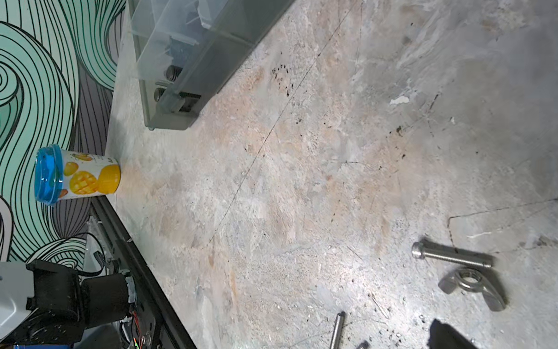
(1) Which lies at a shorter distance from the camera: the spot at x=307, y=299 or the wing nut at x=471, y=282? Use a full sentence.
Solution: Between the spot at x=307, y=299 and the wing nut at x=471, y=282, the lens is nearest to the wing nut at x=471, y=282.
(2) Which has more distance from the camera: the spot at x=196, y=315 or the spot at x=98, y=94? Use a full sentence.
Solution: From the camera's viewpoint, the farther of the spot at x=98, y=94 and the spot at x=196, y=315 is the spot at x=98, y=94.
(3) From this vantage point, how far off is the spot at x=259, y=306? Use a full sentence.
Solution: The photo places the spot at x=259, y=306 at a depth of 271 millimeters.
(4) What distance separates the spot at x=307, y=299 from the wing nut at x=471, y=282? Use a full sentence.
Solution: Between the spot at x=307, y=299 and the wing nut at x=471, y=282, the distance is 111 millimeters.
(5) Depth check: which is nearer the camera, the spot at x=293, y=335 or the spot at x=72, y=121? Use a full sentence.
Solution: The spot at x=293, y=335 and the spot at x=72, y=121 differ in depth, and the closer of them is the spot at x=293, y=335.
